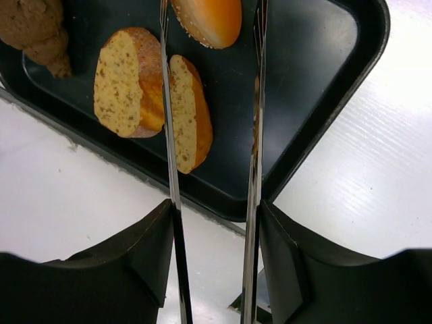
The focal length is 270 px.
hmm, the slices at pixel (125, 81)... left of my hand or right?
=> Left.
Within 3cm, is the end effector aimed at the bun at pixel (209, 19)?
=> Nope.
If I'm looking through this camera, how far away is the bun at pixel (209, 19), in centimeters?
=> 19.6cm.
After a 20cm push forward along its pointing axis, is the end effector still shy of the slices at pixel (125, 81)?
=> Nope.
